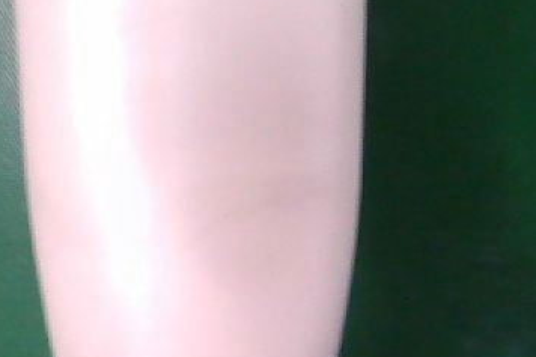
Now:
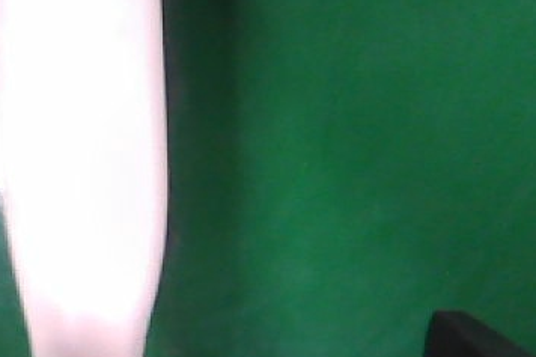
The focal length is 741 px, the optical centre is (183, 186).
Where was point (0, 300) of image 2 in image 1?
hidden
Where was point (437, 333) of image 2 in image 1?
on the gripper
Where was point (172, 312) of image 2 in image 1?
[498, 217]
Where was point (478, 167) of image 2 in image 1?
out of view
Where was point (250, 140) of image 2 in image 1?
out of view
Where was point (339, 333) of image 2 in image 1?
out of view
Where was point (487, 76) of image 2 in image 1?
out of view
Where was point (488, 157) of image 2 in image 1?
out of view
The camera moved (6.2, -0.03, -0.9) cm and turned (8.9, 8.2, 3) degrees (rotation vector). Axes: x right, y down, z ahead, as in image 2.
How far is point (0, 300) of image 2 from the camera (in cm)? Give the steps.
In image 1: hidden, so can't triangulate
Depth by eye: about 22.4 cm
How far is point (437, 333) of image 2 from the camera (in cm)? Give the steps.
In image 1: it moves with the camera, so can't triangulate
Depth by eye: about 11.5 cm
